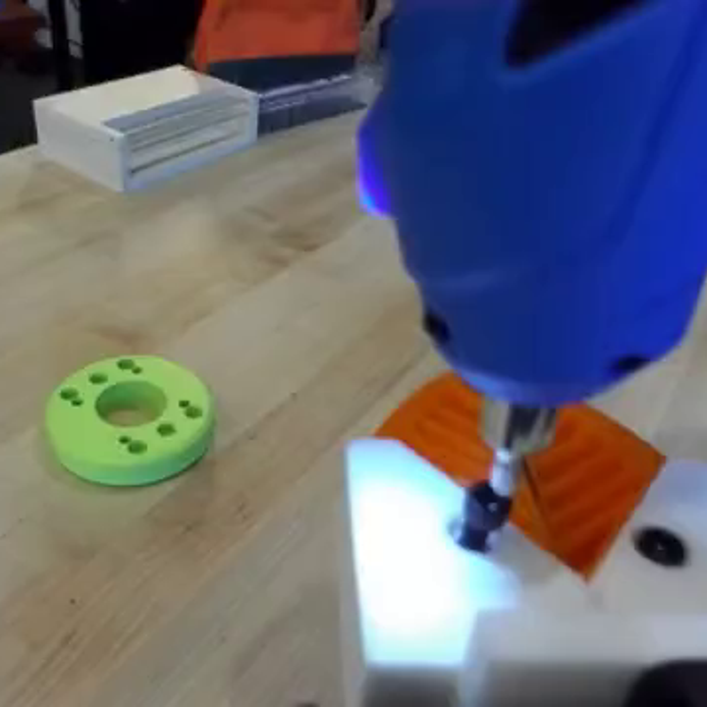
Operator: Is the white box farther from the camera than the bright green holed disc, or is it the other way around?
Options: the white box | the bright green holed disc
Robot: the white box
Operator: How long is it, the white box?
Options: 61mm | 32mm | 114mm | 214mm
Robot: 214mm
Operator: Estimate the distance that separates the bright green holed disc seen at [128, 417] and the white box seen at [148, 120].
Options: 347mm | 163mm | 77mm
Robot: 347mm
